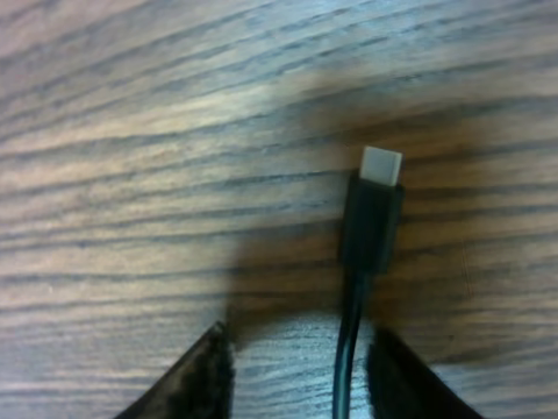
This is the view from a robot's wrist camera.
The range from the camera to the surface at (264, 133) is 0.089 meters.
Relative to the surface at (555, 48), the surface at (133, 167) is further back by 0.027 meters.
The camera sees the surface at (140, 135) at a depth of 0.096 meters.
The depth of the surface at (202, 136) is 0.092 meters.
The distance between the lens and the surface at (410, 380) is 0.064 meters.
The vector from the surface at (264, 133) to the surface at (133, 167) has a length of 0.035 meters.
